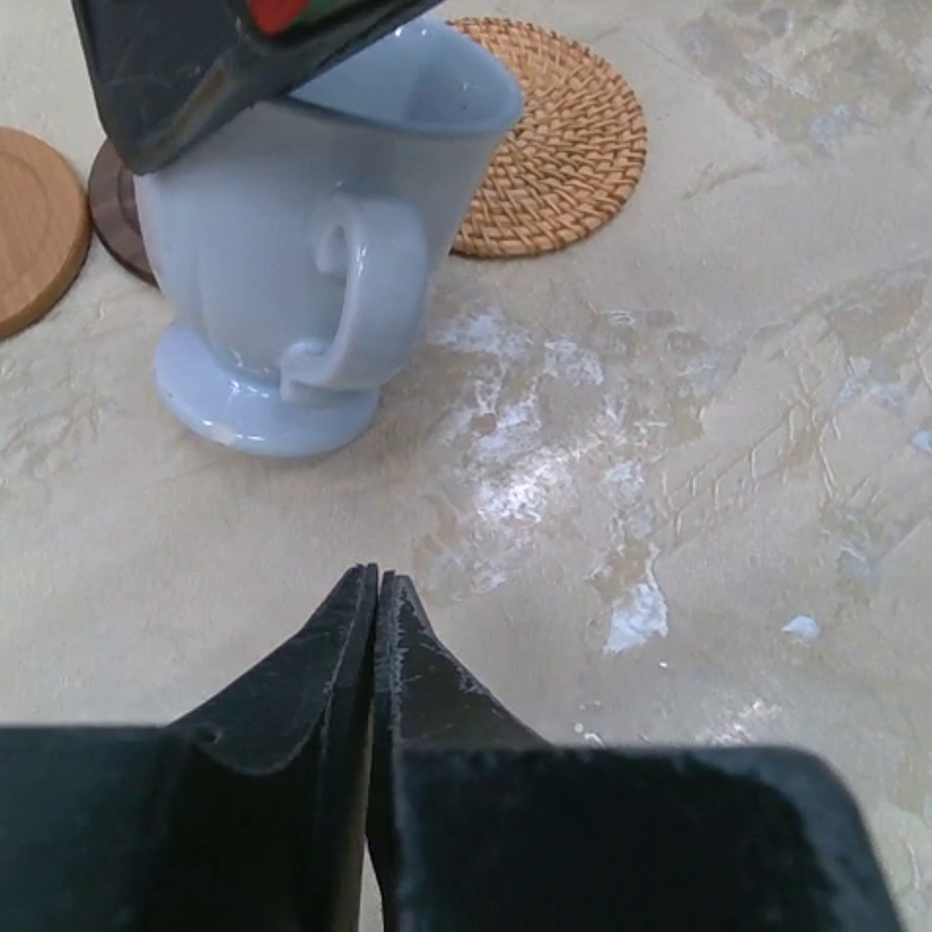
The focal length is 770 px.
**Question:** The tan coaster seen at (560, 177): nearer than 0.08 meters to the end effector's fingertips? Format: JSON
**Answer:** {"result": false}

